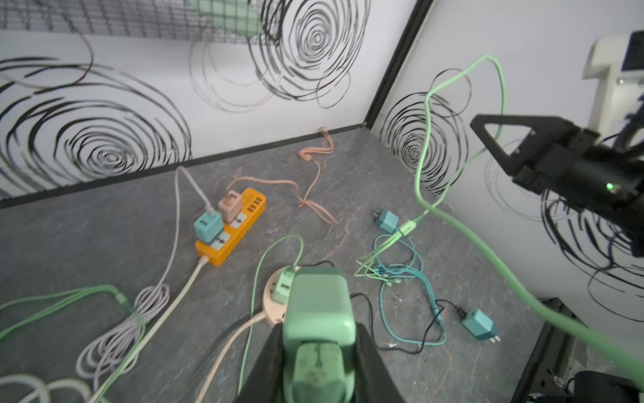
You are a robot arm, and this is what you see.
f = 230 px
Q1. Please report the distance between the lens and point [328, 333].
A1. 7.3 centimeters.

Q2. Less than 40 centimeters from the camera: is that where point [281, 49] is? Yes or no?
A2. No.

Q3. Would you say point [341, 71] is behind point [254, 347], depth-wise, from the camera's view? Yes or no?
A3. Yes.

Q4. How far off is point [267, 40] from whoever took this picture?
A4. 47.8 centimeters.

